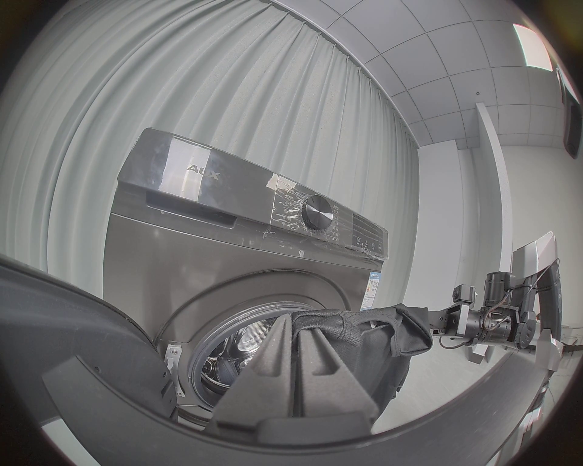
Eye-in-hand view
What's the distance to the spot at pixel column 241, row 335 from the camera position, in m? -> 0.513 meters.
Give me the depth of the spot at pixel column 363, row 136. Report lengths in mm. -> 1245 millimeters.
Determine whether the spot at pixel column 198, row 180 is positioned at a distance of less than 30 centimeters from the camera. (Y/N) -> Y.
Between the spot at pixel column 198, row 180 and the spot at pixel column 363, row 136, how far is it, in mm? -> 1561 millimeters.
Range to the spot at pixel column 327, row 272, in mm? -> 301 millimeters.
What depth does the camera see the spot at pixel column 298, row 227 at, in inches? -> 9.8 inches.
